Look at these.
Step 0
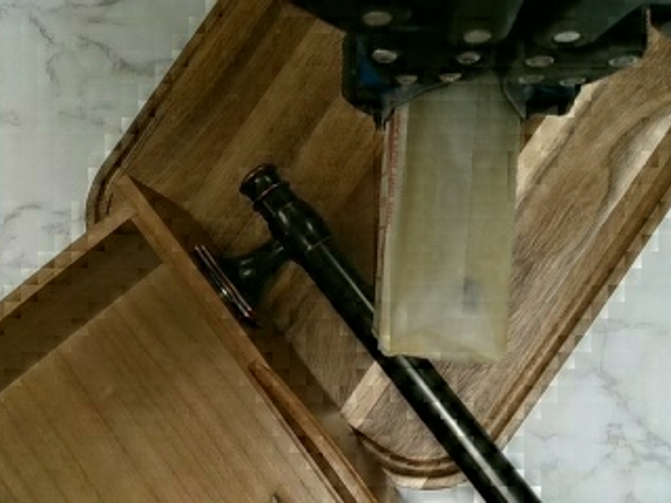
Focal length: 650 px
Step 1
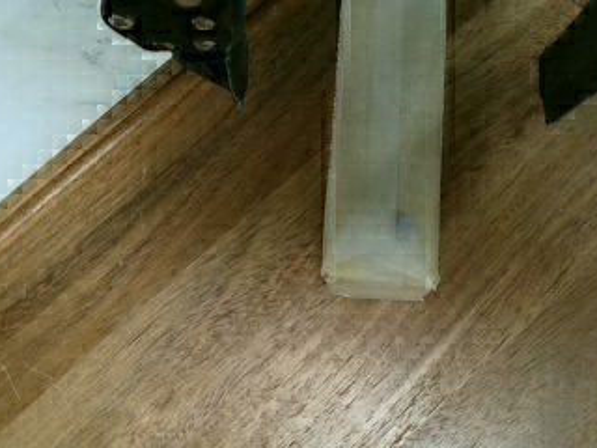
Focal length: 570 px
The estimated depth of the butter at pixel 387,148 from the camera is 6.6 inches.
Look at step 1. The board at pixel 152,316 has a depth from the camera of 7.7 inches.
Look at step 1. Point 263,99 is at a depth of 8.2 inches.
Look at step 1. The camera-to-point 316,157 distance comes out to 8.0 inches.
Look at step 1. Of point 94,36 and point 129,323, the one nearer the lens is point 129,323.
